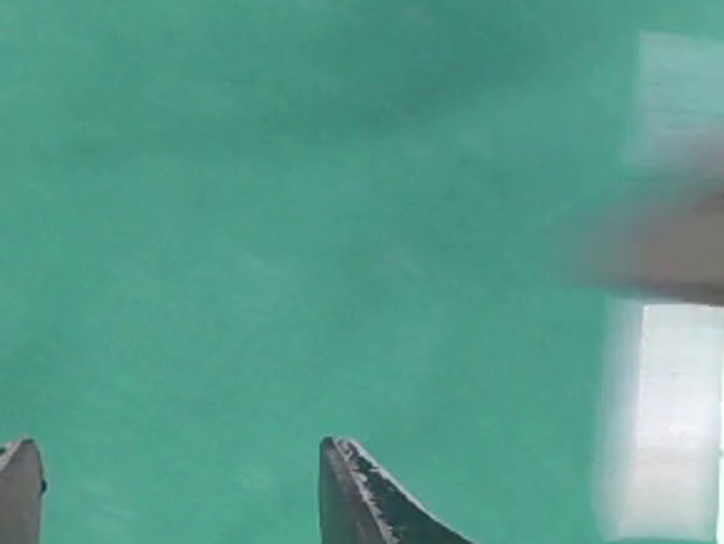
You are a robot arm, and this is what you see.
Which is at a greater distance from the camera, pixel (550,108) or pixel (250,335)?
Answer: pixel (550,108)
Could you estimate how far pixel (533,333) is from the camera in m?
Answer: around 0.357 meters
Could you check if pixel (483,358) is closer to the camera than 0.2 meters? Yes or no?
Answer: no
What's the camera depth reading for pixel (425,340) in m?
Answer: around 0.331 meters
